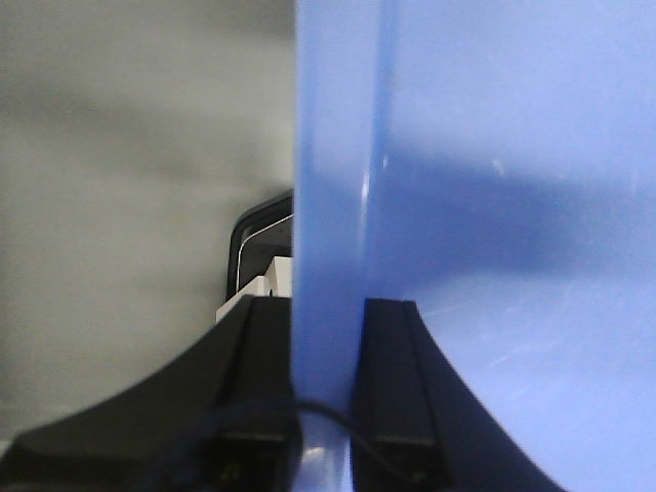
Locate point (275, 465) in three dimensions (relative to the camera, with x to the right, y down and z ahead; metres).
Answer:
(-0.006, 0.035, 0.073)

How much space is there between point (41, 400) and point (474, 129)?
113.2 cm

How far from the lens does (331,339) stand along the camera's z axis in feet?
0.297

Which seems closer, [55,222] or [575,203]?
[575,203]

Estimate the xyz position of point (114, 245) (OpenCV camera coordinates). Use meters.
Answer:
(-0.390, 0.043, 0.983)

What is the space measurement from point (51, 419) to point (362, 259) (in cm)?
121.6

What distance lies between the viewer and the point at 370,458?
7.4 centimetres

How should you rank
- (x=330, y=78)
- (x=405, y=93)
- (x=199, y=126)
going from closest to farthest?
(x=330, y=78) < (x=405, y=93) < (x=199, y=126)

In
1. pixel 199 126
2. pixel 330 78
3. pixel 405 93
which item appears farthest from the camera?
pixel 199 126

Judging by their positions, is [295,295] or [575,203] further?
[575,203]

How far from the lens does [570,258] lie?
138mm

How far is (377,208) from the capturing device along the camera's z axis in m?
0.136

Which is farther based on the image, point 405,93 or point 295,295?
point 405,93

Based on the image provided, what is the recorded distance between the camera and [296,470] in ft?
0.279

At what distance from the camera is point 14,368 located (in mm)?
1067

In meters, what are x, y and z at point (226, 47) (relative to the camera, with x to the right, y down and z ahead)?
(-0.175, -0.341, 0.986)

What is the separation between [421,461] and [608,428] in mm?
124

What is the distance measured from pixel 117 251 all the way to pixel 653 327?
97.2 cm

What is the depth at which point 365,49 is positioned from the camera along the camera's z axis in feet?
0.293

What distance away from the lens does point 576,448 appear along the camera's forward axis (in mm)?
162

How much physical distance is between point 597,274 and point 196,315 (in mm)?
1011

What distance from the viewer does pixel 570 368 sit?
0.148 metres
